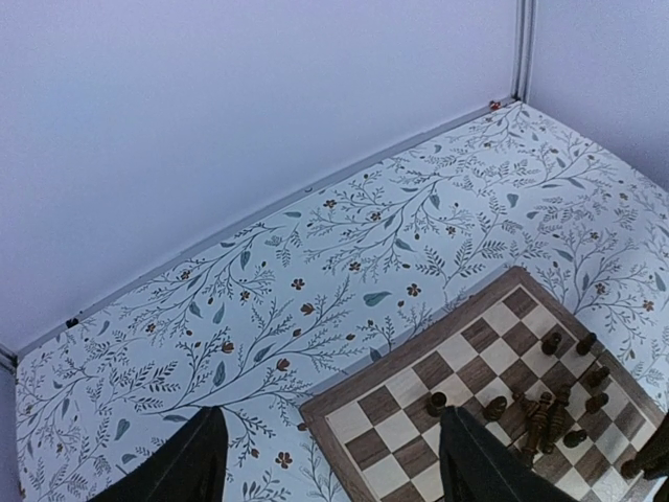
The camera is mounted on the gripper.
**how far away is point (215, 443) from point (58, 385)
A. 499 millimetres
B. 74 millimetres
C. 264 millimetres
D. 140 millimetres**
A

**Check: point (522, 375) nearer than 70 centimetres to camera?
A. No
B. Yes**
B

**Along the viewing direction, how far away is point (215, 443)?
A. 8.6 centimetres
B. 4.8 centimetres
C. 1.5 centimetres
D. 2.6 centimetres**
A

